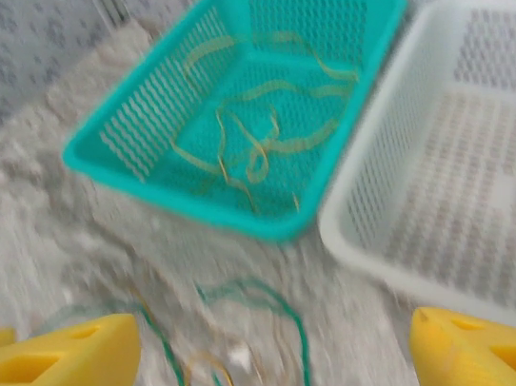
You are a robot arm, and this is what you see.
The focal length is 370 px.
1. Would the gripper have to move left or right to meet the white basket at (449, 203)?
right
2. Is the gripper currently to the right of the teal basket at (159, 118), so that it must move left? (yes/no)
Yes
3. What advance is still needed to bring the fingertips level with the teal basket at (159, 118)? Answer in cm.
37.5
4. Ignoring left-right and up-down, how far ahead of the fingers along the gripper's axis is the white basket at (449, 203)? Answer in cm.
25.9
